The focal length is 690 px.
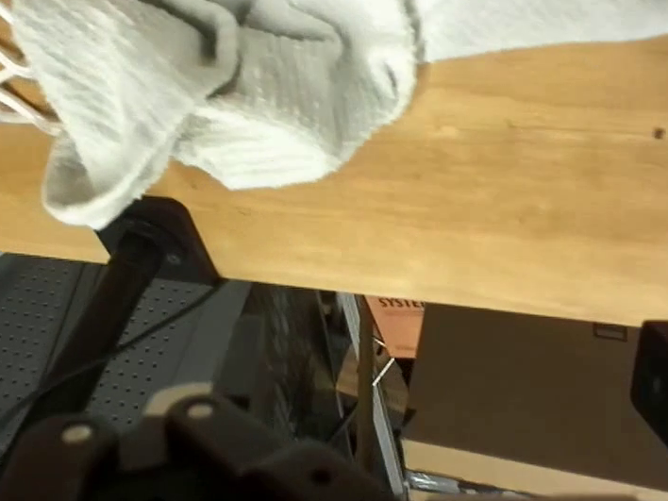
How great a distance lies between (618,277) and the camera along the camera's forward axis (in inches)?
15.14

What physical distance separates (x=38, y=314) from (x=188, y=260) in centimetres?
78.5

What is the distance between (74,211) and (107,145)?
32 mm

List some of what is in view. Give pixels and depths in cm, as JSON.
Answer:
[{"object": "table", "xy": [517, 179], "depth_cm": 34.6}, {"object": "white cloth", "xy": [291, 57], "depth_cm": 26.4}]

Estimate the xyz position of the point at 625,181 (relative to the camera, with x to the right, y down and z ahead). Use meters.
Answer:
(0.137, -0.033, 0.329)

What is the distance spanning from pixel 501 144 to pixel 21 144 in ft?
0.95

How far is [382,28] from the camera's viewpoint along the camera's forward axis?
10.77 inches

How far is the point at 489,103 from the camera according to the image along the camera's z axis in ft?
1.03

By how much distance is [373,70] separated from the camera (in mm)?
284

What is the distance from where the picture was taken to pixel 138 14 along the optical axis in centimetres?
25.0

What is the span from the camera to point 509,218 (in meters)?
0.37

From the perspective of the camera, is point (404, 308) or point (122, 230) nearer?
point (122, 230)

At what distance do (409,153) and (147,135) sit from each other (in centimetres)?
14.5

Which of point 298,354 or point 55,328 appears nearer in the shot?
point 55,328

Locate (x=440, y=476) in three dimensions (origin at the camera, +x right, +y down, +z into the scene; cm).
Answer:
(13.0, 27.9, 85.6)

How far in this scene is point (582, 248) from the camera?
14.66 inches

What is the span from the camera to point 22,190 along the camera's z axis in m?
0.47

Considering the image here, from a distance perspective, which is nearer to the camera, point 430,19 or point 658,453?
point 430,19
